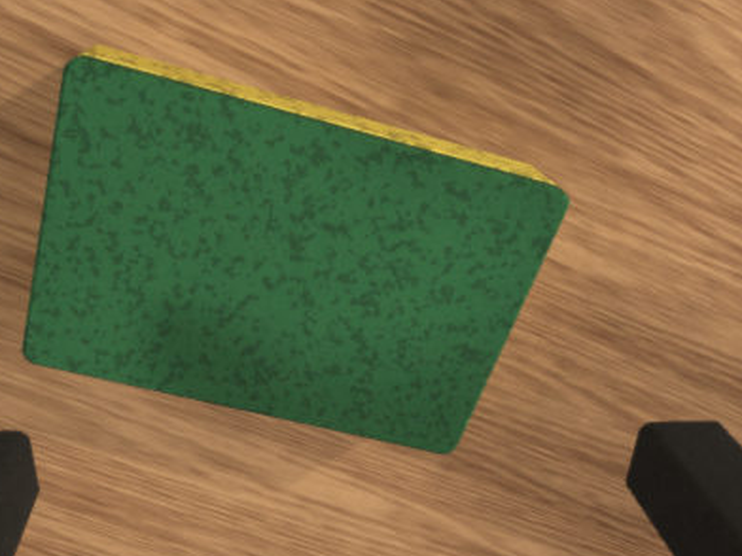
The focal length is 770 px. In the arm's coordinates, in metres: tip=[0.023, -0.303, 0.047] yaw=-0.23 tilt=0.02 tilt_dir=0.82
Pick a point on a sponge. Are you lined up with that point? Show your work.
Sponge: pixel (279, 254)
Spot straight below the gripper: (301, 270)
Offset right in the picture ≈ -0.005 m
Offset up in the picture ≈ 0.004 m
Picture right, in the arm's axes = (cos(yaw), sin(yaw)) = (cos(-0.23), sin(-0.23)) = (0.974, -0.228)
Picture up, in the arm's axes = (-sin(yaw), cos(yaw)) = (0.228, 0.974)
Move = offset right × picture right + offset up × picture up = -0.005 × (0.974, -0.228) + 0.004 × (0.228, 0.974) = (-0.004, 0.005) m
New position = tip + move = (0.023, -0.303) + (-0.004, 0.005) = (0.019, -0.298) m
Length of the move = √((-0.004)² + 0.005²) = 0.006 m
Lined up (within 0.02 m)? 0.006 < 0.02, so yes
